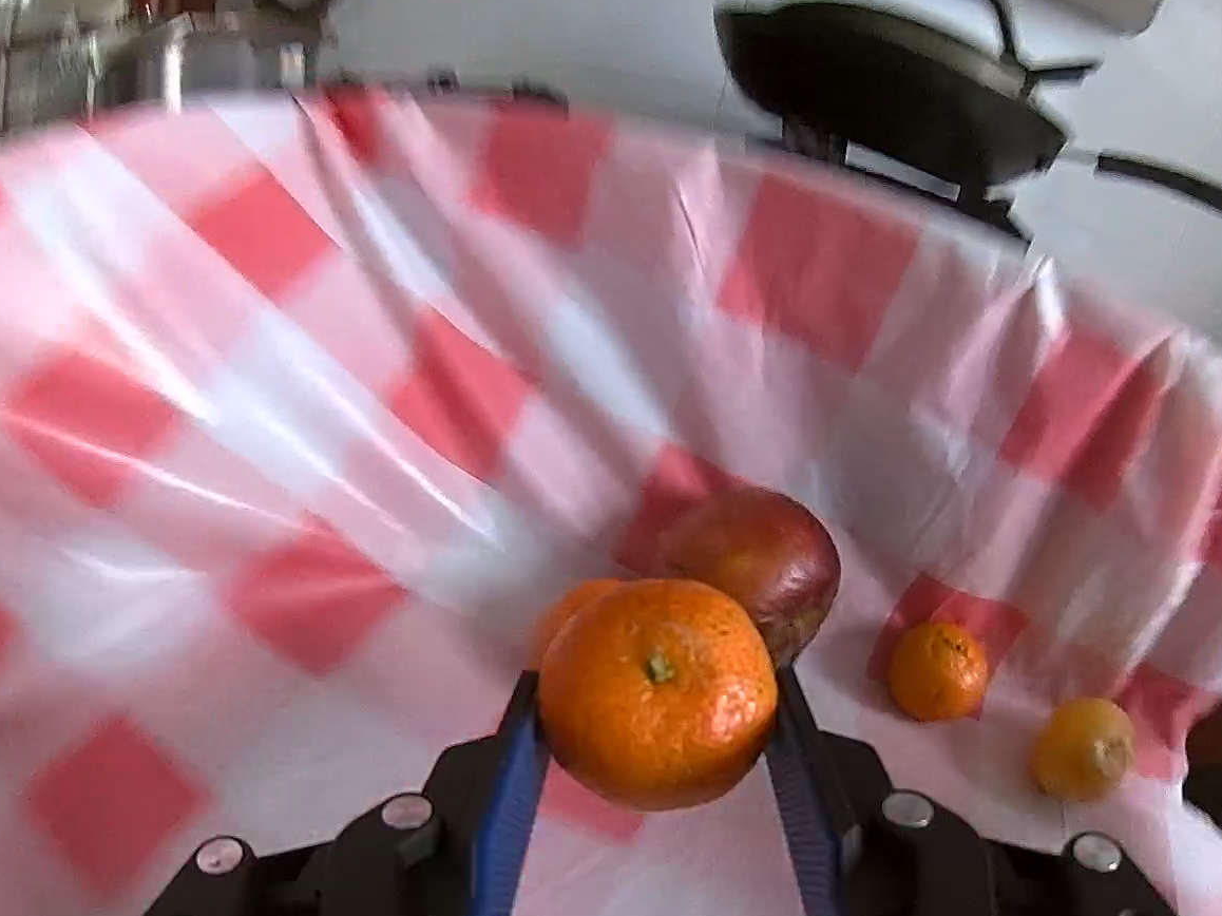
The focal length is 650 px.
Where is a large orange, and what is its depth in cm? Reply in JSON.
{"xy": [660, 692], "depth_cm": 10.1}
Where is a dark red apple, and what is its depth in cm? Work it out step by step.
Position in the image: (760, 564)
Edges: (690, 510), (828, 614)
Size in the image = √((828 − 690)² + (614 − 510)²) = 173 px
True size ≈ 6.0 cm
Distance = focal length × true size ÷ size in the image = 650 × 6.0 ÷ 173 = 22.5 cm
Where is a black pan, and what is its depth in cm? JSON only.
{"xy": [886, 105], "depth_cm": 36.0}
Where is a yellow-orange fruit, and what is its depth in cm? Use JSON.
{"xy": [1084, 748], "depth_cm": 19.5}
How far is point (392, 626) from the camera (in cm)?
22.1
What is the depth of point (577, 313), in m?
0.239
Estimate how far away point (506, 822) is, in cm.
8.5
